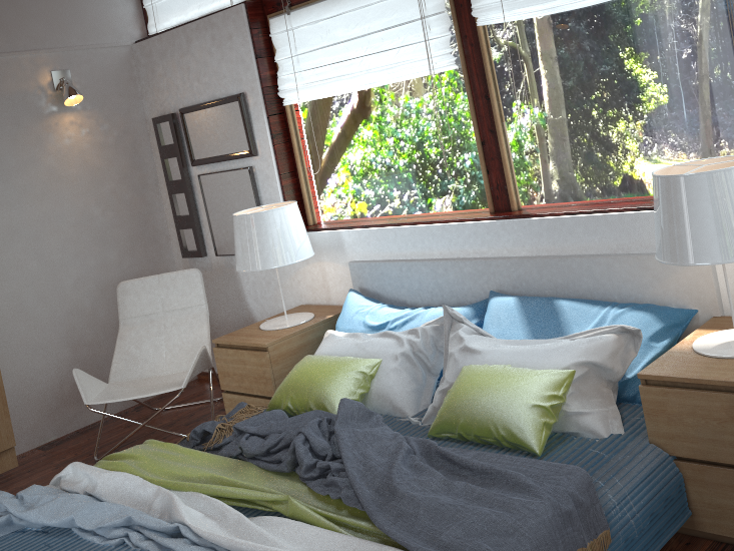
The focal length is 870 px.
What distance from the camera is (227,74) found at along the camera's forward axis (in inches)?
190

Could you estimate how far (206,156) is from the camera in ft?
16.8

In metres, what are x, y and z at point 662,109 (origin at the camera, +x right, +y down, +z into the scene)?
(1.13, -0.63, 3.29)

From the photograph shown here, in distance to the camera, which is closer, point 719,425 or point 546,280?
point 719,425

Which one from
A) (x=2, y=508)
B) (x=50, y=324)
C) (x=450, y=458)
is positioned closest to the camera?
(x=450, y=458)

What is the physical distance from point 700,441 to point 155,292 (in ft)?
10.5

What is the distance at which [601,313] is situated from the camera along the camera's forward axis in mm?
3363

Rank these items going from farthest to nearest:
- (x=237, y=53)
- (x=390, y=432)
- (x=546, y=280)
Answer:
(x=237, y=53)
(x=546, y=280)
(x=390, y=432)

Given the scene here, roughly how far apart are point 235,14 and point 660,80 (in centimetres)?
240

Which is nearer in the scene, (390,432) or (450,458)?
(450,458)

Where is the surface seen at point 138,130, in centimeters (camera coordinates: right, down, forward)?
(-145, -91, 547)

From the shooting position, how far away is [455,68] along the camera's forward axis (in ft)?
12.7

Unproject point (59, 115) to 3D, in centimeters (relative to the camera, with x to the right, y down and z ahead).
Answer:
(-183, -94, 510)

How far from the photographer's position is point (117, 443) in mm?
4854

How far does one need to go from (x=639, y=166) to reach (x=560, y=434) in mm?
1112

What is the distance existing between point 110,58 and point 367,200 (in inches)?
80.0

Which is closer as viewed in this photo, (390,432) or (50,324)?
(390,432)

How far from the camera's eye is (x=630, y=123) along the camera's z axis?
11.2ft

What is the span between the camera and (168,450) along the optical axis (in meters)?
3.42

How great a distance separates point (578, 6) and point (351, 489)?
202 centimetres

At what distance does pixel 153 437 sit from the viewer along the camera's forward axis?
15.9ft

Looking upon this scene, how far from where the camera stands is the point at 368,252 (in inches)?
174

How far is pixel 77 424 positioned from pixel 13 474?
0.58 metres
